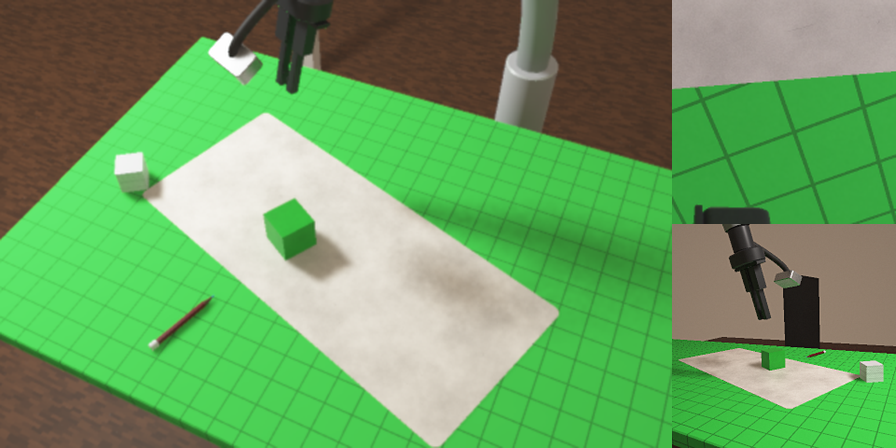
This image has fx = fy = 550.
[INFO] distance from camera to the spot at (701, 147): 284 millimeters.
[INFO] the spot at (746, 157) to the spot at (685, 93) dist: 51 millimeters.
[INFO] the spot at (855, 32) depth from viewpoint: 271 millimeters.
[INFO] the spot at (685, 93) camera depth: 266 millimeters.
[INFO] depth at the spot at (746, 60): 264 millimeters.
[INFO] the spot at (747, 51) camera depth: 262 millimeters.
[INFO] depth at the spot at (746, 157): 294 millimeters.
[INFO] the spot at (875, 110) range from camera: 297 millimeters.
